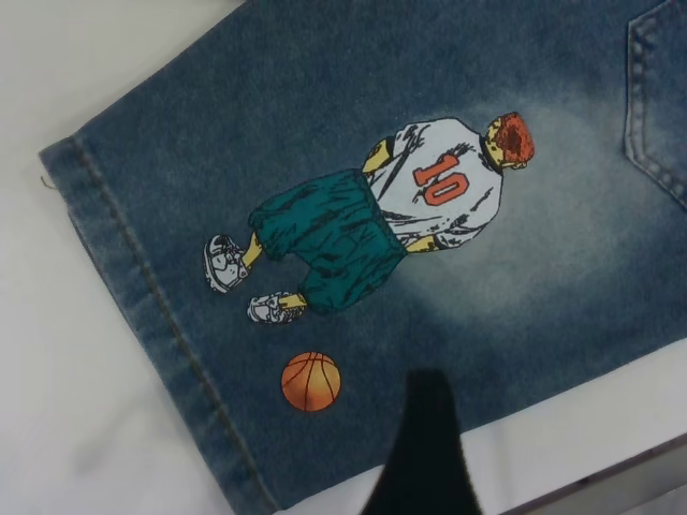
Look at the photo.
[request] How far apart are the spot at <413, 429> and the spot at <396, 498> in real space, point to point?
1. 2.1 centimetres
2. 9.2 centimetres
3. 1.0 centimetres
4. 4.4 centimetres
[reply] 1
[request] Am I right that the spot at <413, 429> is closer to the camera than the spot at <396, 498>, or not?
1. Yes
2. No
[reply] 2
